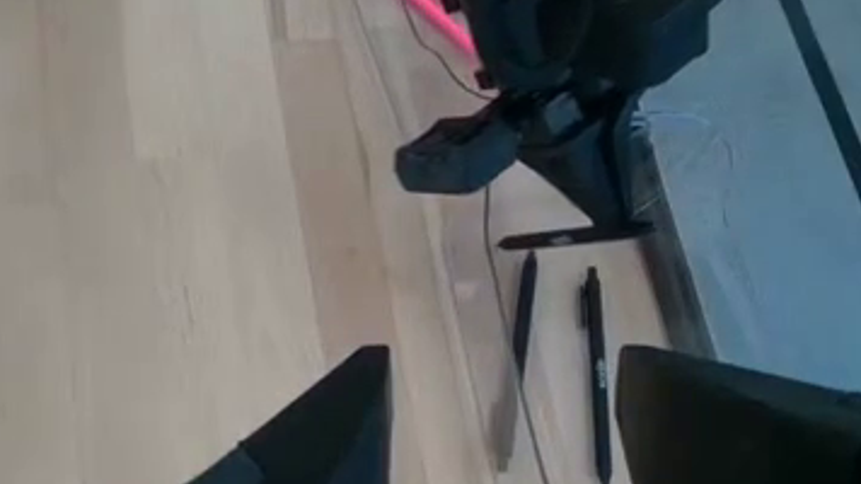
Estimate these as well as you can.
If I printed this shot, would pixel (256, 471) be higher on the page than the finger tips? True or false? false
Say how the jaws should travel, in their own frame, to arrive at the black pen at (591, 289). 10.4cm to the right, 15.8cm down, 40.5cm forward
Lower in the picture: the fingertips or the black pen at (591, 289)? the fingertips
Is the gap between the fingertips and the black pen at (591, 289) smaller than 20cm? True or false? false
